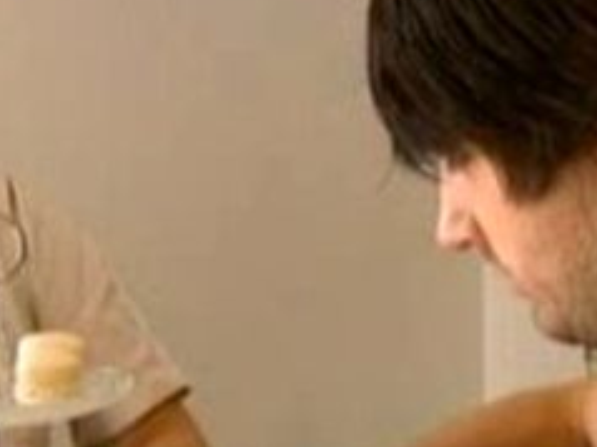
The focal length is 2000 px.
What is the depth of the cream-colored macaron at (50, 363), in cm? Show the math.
Endpoints: (13, 366), (86, 366)
Real size ≈ 4.8 cm
Size in pixels = 86 − 13 = 73 px
Depth = focal length × real size / size in pixels = 2000 × 4.8 / 73 = 131.5 cm
